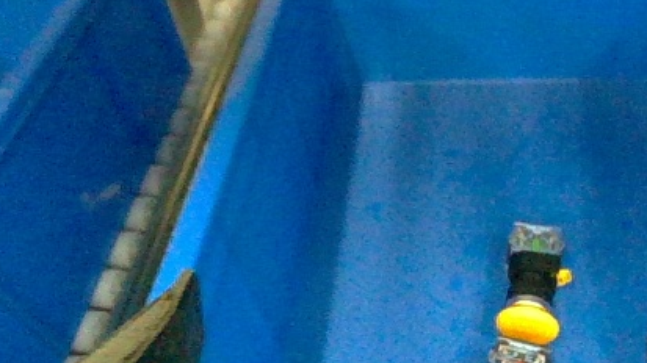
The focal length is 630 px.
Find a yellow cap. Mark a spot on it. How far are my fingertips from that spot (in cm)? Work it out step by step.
Where the fingertips would meet: at (425, 304), depth ≈ 10.0 cm
Yellow cap: at (527, 321), depth ≈ 37.9 cm
Forward = object depth - fingertip depth = 37.9 - 10.0 = 27.9 cm
Right of the fingertips ≈ 8.4 cm
Down from the fingertips ≈ 7.4 cm
Distance = √(forward² + right² + down²) = √(27.9² + 8.4² + 7.4²) = 30.1 cm
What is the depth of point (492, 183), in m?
0.512
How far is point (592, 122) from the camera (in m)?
0.544
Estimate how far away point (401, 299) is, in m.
0.446
